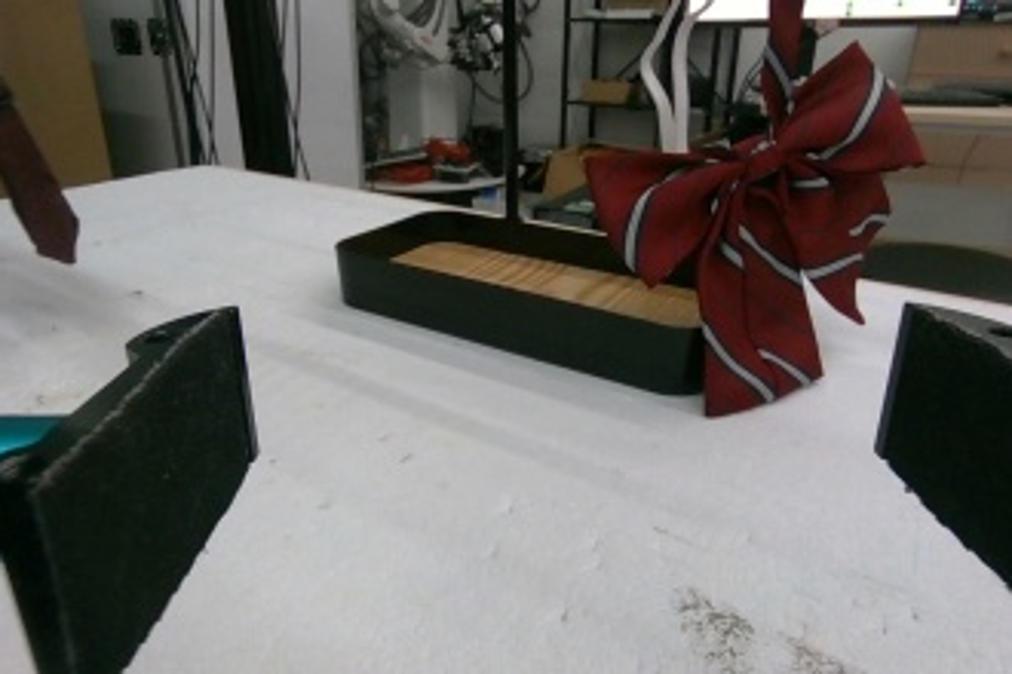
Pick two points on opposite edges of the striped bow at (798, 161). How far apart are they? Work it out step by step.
Physical size ≈ 12.4 cm
Edges: (627, 258), (899, 105)
Apparent size = √((899 − 627)² + (258 − 105)²) = 312 px
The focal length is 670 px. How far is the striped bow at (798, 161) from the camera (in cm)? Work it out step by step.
Distance = focal length × physical size ÷ apparent size = 670 × 12.4 ÷ 312 = 26.6 cm
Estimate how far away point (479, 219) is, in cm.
39.9
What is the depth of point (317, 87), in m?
2.360
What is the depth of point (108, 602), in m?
0.062
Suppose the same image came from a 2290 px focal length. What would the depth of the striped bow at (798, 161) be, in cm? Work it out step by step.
Distance = focal length × physical size ÷ apparent size = 2290 × 12.4 ÷ 312 = 91.0 cm
